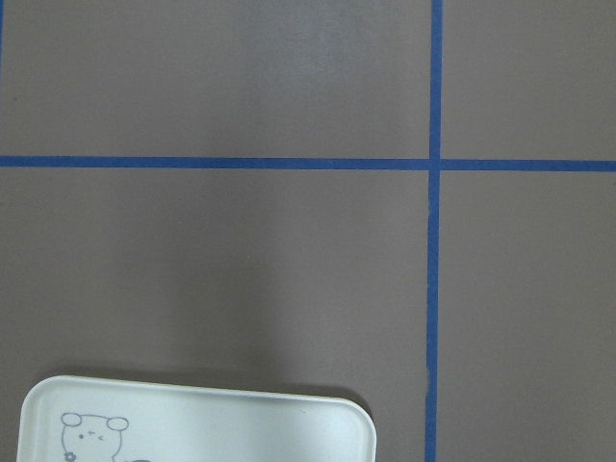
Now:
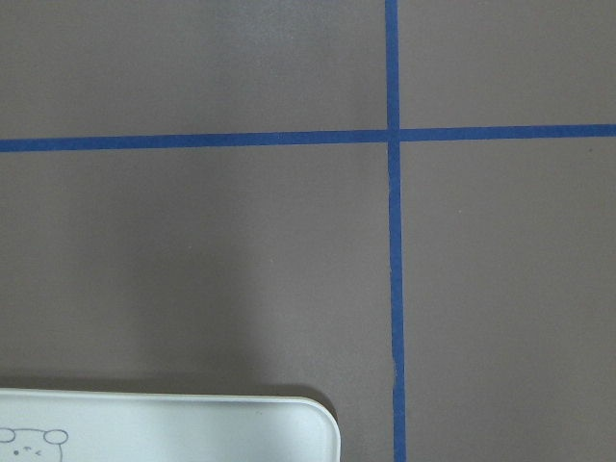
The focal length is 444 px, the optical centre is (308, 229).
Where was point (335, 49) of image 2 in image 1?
[383, 86]
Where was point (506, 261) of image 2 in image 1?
[534, 282]
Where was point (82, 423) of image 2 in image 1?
[141, 411]
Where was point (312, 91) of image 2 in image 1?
[361, 123]
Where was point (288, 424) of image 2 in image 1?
[328, 423]
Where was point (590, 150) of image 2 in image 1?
[613, 183]
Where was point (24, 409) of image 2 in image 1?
[91, 396]
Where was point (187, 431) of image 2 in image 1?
[235, 425]
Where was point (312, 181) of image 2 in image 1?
[358, 202]
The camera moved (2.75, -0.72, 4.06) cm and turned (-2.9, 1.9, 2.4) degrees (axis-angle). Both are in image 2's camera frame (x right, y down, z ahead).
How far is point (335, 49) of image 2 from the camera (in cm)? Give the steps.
Match in image 1: (383, 86)
Lens distortion: small
With the camera's turn undone = (383, 86) rotated by (2.9, -1.9, -2.4) degrees = (363, 59)
Parallax in x = 363 − 335 = 28 px
Pixels from centre = 363 − 308 = 55 px
Depth = (focal length × move right − pixels from centre × move ahead) ÷ parallax = (444 × 2.75 − 55 × 4.06) ÷ 28 = (1221 − 223.3) ÷ 28 = 997.7 ÷ 28 = 35.6 cm
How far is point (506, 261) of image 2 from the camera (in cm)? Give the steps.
Match in image 1: (534, 282)
Lens distortion: small
With the camera's turn undone = (534, 282) rotated by (2.9, -1.9, -2.4) degrees = (516, 250)
Parallax in y = 250 − 261 = -11 px
Pixels from centre = 250 − 229 = 21 px
Depth = (focal length × move down − pixels from centre × move ahead) ÷ parallax = (444 × (-0.72) − 21 × 4.06) ÷ (-11) = (-319.68 − 85.26) ÷ (-11) = -404.94 ÷ (-11) = 36.8 cm
